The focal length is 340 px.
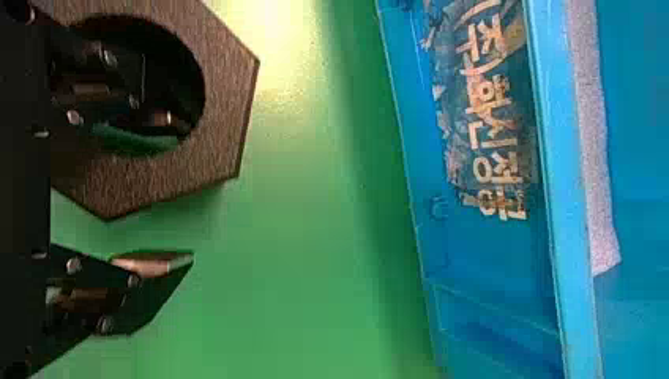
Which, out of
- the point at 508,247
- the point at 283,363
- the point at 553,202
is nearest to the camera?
the point at 553,202

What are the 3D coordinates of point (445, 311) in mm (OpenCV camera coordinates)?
(70, 76, 217)

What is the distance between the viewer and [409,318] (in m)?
0.233

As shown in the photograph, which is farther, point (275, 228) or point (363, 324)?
point (363, 324)

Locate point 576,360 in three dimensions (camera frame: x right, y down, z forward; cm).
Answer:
(10.1, 7.1, 14.2)

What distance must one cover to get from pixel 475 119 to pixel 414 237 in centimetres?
9.0

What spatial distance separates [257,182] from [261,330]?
8.5 cm

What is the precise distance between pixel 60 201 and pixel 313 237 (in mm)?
126

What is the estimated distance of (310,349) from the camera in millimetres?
206

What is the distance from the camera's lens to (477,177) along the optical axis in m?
0.188

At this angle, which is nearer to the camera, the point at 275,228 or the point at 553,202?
the point at 553,202

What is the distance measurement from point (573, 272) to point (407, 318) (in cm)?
11.8

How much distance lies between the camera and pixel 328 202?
8.18 inches

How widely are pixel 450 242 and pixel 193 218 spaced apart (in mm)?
155

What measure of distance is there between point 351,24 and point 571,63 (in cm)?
12.6

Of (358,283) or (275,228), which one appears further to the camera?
(358,283)

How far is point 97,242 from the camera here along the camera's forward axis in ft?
0.532

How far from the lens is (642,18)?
0.258 metres

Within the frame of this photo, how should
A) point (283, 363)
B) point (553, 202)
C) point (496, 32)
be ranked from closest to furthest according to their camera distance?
point (553, 202)
point (496, 32)
point (283, 363)

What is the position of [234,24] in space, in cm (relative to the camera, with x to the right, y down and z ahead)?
(-5.5, -9.1, 18.3)

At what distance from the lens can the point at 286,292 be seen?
7.84 inches

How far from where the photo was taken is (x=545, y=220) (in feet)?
0.509

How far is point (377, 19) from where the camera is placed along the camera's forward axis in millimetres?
215
